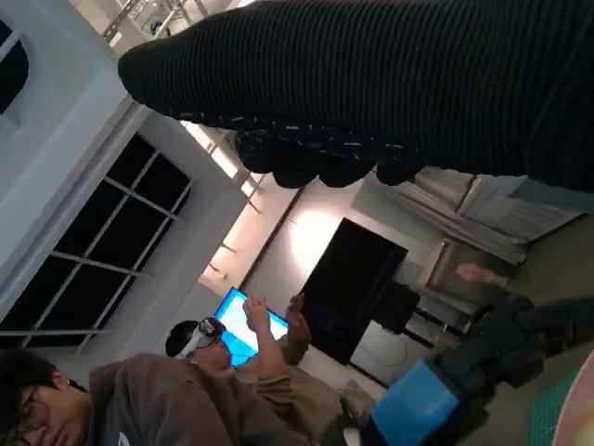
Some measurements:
Q1. Compute the depth of the glove at column 371, row 85 in camera coordinates. In inches, please.
A1. 2.5 inches

Q2. How far is the spot at pixel column 210, row 63 from where the picture was taken? In inches, please.
A2. 2.9 inches

Q3. Can you measure the glove at column 371, row 85 to the spot at pixel column 420, row 146? In inches, please.
A3. 0.5 inches

Q4. what depth is the spot at pixel column 302, row 40 at
In inches, please.
A4. 2.6 inches

Q5. Tell me the distance from the viewpoint to the spot at pixel column 471, row 121. In inches, please.
A5. 2.4 inches

